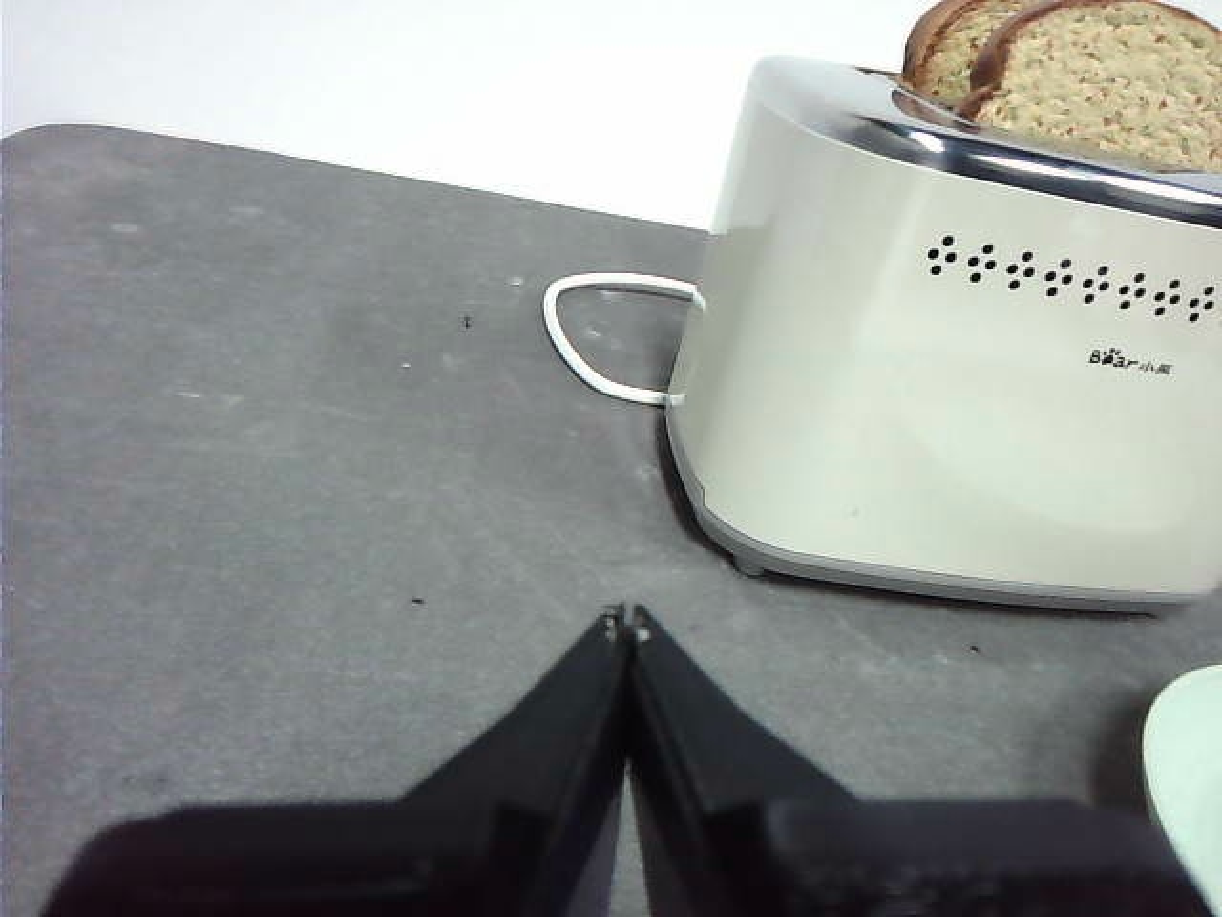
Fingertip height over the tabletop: 12 cm
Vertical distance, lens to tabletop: 21 cm
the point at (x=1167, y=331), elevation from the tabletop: 14 cm
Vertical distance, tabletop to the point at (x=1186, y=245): 17 cm
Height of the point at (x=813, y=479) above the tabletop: 6 cm
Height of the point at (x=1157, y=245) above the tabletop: 16 cm
